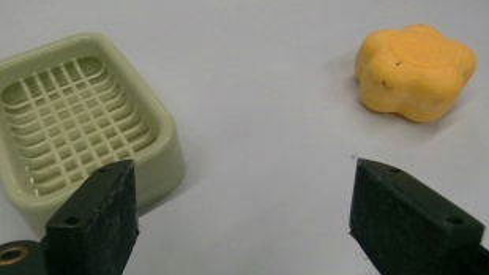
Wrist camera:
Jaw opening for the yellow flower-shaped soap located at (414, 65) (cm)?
6.0cm.

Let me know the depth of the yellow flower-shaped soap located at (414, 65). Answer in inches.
7.4in.

